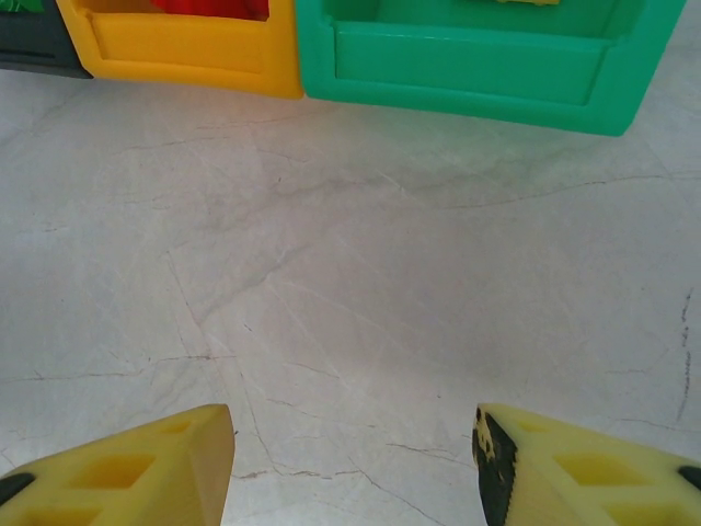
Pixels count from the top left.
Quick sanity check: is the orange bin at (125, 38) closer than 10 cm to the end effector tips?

No

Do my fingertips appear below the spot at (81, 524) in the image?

No

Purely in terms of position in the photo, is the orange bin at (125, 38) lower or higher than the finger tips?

Higher

